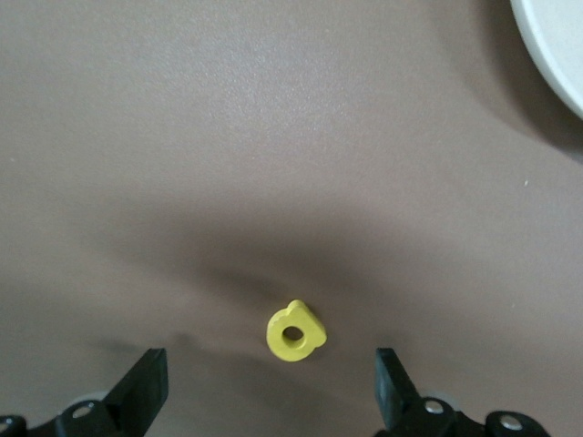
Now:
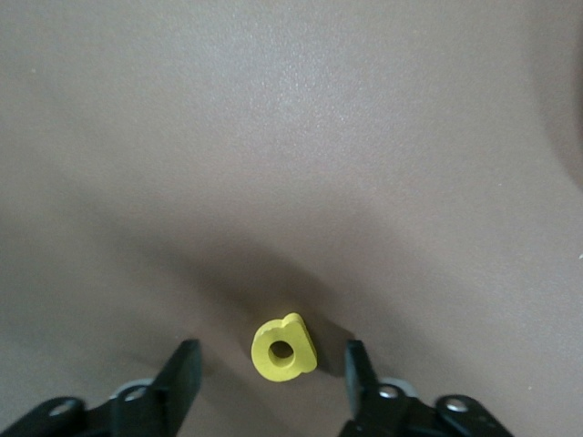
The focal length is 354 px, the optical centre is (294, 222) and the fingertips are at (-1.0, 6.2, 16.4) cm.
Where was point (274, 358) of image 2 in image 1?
[289, 342]
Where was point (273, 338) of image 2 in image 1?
[283, 325]
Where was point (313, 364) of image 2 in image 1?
[323, 338]
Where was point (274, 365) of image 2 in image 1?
[290, 348]
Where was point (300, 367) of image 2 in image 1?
[312, 343]
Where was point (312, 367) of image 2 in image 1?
[323, 341]
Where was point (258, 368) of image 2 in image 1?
[277, 354]
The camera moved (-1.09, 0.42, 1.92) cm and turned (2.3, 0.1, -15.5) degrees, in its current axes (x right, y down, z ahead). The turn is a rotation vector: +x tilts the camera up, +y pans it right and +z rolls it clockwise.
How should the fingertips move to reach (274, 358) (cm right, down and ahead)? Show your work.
Same point in image 1: (289, 342)
Lens distortion: small
With the camera's turn undone = (289, 342) rotated by (-2.3, -0.1, 15.5) degrees = (254, 352)
Disparity in x = 254 - 274 = -20 px
Pixels from centre = 254 - 294 = -40 px
Depth = (focal length * move right - pixels from centre * move ahead) / disparity = (354 * (-1.09) - (-40) * 1.92) / (-20) = (-385.86 - (-76.8)) / (-20) = -309.06 / (-20) = 15.5 cm
Right of the camera = (x - centre x) * depth / focal length = (274 - 294) * 15.5 / 354 = -0.9 cm
Down from the camera = (y - centre y) * depth / focal length = (358 - 222) * 15.5 / 354 = 6.0 cm
From the fingertips = (right, down, depth) - fingertips = (-0.9, 6.0, 15.5) - (-1.0, 6.2, 16.4) = (0.1, -0.2, -0.9) cm
Would the fingertips close on that exact spot? yes
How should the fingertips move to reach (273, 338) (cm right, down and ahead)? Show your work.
Same point in image 1: (283, 325)
Lens distortion: small
With the camera's turn undone = (283, 325) rotated by (-2.3, -0.1, 15.5) degrees = (253, 334)
Disparity in x = 253 - 273 = -20 px
Pixels from centre = 253 - 294 = -41 px
Depth = (focal length * move right - pixels from centre * move ahead) / disparity = (354 * (-1.09) - (-41) * 1.92) / (-20) = (-385.86 - (-78.72)) / (-20) = -307.14 / (-20) = 15.4 cm
Right of the camera = (x - centre x) * depth / focal length = (273 - 294) * 15.4 / 354 = -0.9 cm
Down from the camera = (y - centre y) * depth / focal length = (338 - 222) * 15.4 / 354 = 5.0 cm
From the fingertips = (right, down, depth) - fingertips = (-0.9, 5.0, 15.4) - (-1.0, 6.2, 16.4) = (0.1, -1.2, -1.0) cm
Would the fingertips close on that exact spot? maybe
